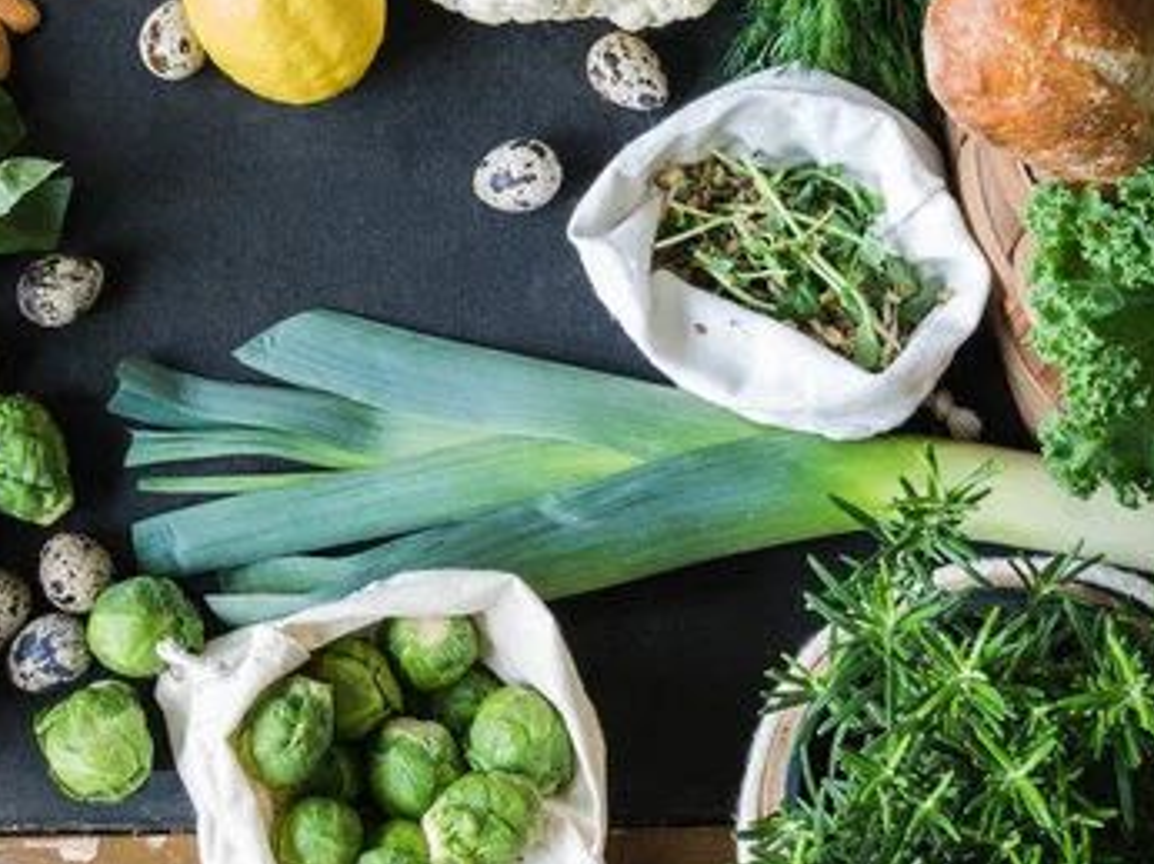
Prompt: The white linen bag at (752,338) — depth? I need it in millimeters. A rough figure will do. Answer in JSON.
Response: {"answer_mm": 1121}

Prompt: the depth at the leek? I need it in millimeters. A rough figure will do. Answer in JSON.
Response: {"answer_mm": 1117}

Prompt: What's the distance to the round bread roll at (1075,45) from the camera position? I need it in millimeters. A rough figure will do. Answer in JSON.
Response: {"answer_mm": 931}

